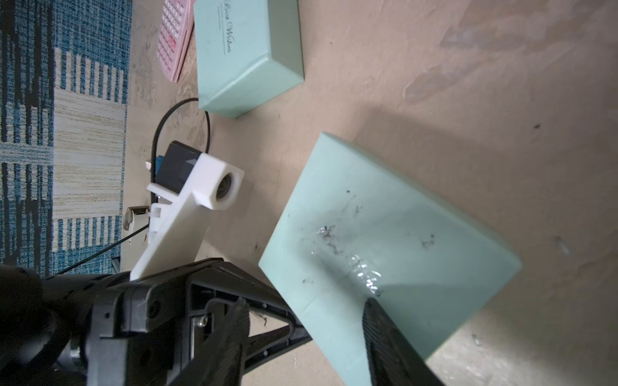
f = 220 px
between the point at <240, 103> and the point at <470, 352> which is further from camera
The point at <240, 103>
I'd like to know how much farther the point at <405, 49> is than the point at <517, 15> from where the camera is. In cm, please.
2.7 centimetres
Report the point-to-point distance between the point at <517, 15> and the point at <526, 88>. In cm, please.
3.1 centimetres
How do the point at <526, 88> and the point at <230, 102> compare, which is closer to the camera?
The point at <526, 88>
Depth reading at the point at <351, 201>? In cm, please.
10.0 centimetres
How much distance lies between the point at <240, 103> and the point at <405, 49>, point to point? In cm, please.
13.2 centimetres
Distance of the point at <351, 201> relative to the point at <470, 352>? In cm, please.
9.0 centimetres
